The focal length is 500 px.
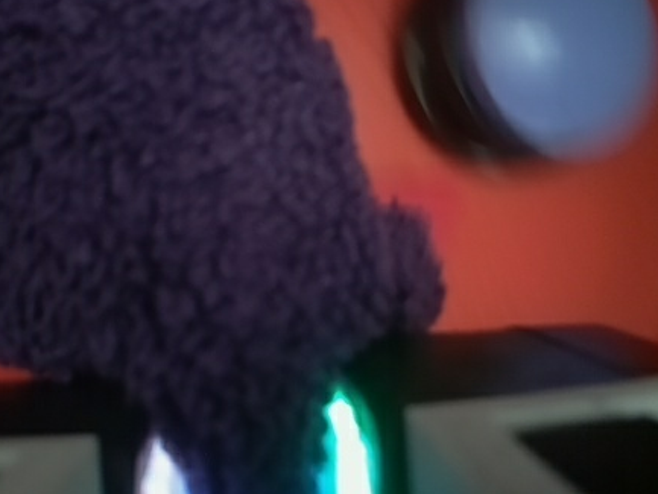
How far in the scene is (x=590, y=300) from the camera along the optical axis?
0.211m

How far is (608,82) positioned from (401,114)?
60 millimetres

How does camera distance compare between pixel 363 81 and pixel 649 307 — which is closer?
pixel 363 81

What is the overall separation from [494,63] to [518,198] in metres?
0.064

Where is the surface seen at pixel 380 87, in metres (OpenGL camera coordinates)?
(0.017, 0.051, -0.164)

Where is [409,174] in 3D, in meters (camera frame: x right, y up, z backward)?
(0.027, 0.024, -0.173)

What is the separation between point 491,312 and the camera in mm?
196

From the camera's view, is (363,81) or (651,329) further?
(651,329)

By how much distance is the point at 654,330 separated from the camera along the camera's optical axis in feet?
0.744

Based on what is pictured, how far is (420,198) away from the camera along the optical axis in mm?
176

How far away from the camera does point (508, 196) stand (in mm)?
188

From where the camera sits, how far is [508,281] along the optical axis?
0.196 metres

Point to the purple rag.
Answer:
(110, 161)

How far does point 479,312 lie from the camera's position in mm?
194

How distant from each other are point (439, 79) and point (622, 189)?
10.2cm

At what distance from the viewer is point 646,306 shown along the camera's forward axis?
0.730ft

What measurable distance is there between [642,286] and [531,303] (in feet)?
0.185
